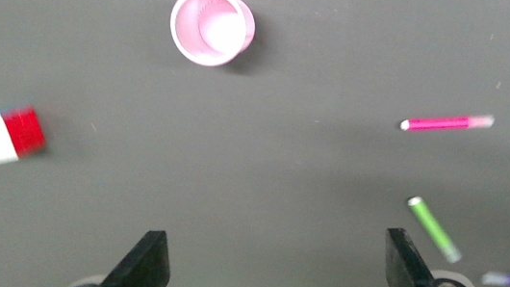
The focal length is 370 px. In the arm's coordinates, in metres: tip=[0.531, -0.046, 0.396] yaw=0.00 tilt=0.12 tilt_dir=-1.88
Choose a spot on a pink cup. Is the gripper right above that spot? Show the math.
Pink cup: at (211, 25)
Going straight down, the gripper lands at: (305, 99)
Offset right in the image ≈ -0.132 m
Offset up in the image ≈ 0.111 m
Image right, in the arm's axes = (cos(yaw), sin(yaw)) = (cos(0.00), sin(0.00)) = (1.000, 0.000)
Image up, in the arm's axes = (-sin(yaw), cos(yaw)) = (0.000, 1.000)
Move = offset right × image right + offset up × image up = -0.132 × (1.000, 0.000) + 0.111 × (0.000, 1.000) = (-0.132, 0.111) m
Target = tip + move = (0.531, -0.046) + (-0.132, 0.111) = (0.399, 0.065) m
Length of the move = √((-0.132)² + 0.111²) = 0.172 m
Lined up (within 0.02 m)? 0.172 ≥ 0.02, so no
